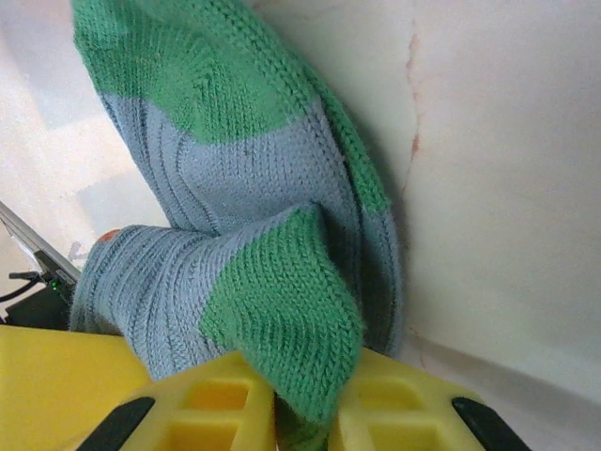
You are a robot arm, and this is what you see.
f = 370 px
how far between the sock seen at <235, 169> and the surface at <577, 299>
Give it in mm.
73 millimeters

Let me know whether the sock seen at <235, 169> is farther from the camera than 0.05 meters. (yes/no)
yes

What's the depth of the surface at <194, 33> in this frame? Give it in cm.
8.3 centimeters

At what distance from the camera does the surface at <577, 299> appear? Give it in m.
0.061 meters

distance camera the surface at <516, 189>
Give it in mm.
59 millimeters

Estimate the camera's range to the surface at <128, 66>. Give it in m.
0.103 meters

